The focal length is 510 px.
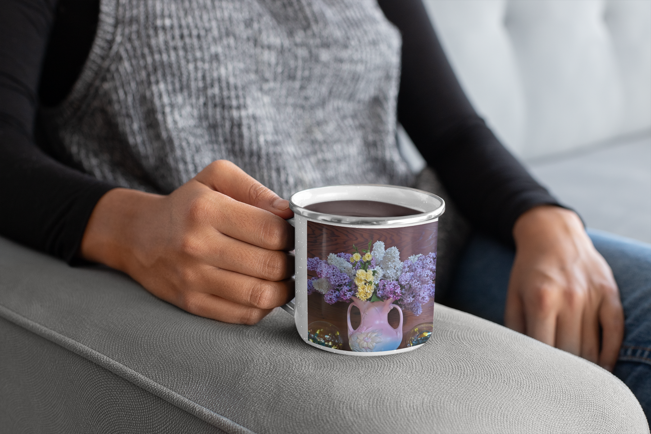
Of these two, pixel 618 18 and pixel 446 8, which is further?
pixel 618 18

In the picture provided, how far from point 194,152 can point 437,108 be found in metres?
0.45

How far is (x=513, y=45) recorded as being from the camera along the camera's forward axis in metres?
1.28

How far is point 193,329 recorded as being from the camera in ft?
1.46

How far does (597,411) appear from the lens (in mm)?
382

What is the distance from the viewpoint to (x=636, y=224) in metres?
0.92

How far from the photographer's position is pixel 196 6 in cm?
67

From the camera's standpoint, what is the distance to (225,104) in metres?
0.69

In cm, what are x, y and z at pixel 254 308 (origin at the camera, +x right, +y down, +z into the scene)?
(-6, 8, 45)

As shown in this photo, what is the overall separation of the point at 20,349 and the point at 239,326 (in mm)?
212

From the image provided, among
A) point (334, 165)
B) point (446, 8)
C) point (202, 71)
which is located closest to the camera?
point (202, 71)

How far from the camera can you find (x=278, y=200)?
451 mm

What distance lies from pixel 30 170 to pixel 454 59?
95cm

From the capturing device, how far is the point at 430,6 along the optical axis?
1.18 metres

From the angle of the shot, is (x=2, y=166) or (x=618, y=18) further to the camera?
(x=618, y=18)

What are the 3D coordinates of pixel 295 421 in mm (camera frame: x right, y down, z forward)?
(-20, 140, 347)

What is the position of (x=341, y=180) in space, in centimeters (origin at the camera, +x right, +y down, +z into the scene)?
(3, -6, 85)

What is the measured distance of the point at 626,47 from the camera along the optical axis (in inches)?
56.5

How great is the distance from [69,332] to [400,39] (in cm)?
71

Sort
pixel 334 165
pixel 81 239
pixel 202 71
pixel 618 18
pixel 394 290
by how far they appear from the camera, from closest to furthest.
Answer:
pixel 394 290 → pixel 81 239 → pixel 202 71 → pixel 334 165 → pixel 618 18

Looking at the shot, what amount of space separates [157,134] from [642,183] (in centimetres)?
99

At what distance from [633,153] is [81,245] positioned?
1.31 meters

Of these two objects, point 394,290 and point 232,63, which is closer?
point 394,290
